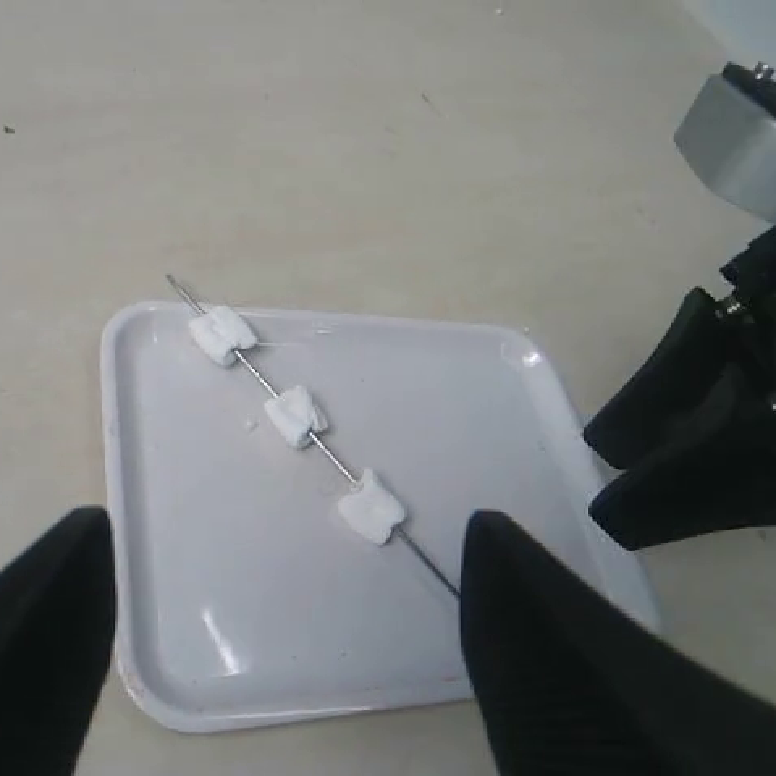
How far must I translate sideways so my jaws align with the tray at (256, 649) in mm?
13 millimetres left
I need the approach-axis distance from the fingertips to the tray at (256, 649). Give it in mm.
~156 millimetres
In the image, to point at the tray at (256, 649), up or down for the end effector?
down
